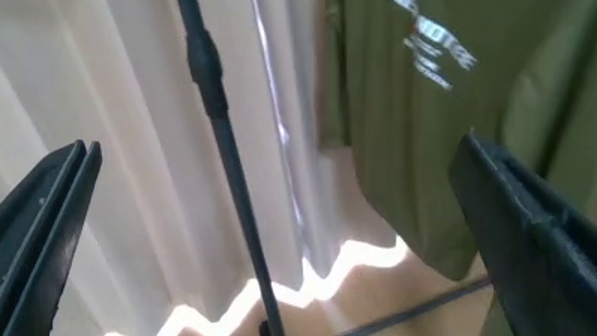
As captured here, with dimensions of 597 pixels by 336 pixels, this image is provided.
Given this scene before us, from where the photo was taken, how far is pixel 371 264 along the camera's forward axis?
1199 millimetres

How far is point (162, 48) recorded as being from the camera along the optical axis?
2.178 feet

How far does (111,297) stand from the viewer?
886 millimetres

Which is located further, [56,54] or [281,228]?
[281,228]

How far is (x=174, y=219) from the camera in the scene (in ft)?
2.751

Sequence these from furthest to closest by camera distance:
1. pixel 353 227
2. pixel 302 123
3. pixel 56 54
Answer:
pixel 353 227
pixel 302 123
pixel 56 54

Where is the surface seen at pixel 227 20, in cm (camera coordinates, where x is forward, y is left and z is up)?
(66.5, 9.9, 20.4)

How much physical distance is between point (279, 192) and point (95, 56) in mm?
407

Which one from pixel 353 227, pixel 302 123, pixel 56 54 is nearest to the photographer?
pixel 56 54

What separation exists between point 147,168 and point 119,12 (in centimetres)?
24.8

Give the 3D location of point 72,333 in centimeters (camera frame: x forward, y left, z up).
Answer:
(91.2, 44.7, -32.9)

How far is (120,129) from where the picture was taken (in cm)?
69.3

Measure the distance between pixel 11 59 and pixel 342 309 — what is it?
84.7cm

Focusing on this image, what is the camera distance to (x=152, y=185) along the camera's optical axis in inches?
30.55

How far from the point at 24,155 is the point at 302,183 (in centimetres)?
47.4

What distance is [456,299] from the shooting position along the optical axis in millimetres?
1113

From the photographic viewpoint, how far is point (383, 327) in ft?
3.541

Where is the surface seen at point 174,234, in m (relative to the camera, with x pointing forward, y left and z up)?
(0.859, 0.224, -0.119)

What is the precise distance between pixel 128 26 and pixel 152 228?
358 millimetres

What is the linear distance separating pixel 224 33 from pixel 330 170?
0.367 m

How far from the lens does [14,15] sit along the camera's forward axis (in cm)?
55.2
